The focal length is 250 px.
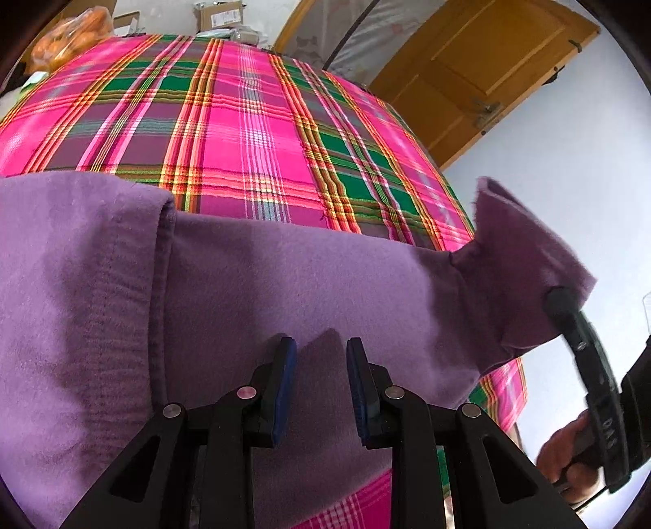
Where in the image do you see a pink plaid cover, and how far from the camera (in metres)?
(252,122), 0.210 metres

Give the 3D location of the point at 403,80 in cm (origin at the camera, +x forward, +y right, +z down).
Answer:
(112.0, 48.2, -121.4)

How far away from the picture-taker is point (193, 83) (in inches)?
7.70

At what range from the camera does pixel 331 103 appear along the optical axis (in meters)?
0.33

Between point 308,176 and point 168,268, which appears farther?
point 308,176

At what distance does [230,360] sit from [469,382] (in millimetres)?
189

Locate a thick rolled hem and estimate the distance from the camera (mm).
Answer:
(163, 228), 98 mm

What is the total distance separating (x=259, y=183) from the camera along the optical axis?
6.95 inches

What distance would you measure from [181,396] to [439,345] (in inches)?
6.88

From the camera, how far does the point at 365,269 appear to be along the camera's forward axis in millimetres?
166

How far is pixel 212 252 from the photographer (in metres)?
0.12

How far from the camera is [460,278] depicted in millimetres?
215

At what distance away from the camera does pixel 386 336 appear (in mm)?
155

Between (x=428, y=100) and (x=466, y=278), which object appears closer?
(x=466, y=278)

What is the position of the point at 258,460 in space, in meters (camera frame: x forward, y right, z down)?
(0.092, -0.030, 0.083)

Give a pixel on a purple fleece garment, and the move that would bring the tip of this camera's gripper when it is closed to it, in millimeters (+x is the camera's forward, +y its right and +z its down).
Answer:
(252, 285), offset (-6, -36, -32)

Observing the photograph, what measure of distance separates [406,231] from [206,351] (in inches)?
8.61

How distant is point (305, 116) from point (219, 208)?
0.20m

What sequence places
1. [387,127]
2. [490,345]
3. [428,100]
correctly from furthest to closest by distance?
[428,100], [387,127], [490,345]

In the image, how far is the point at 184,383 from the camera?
0.09 meters
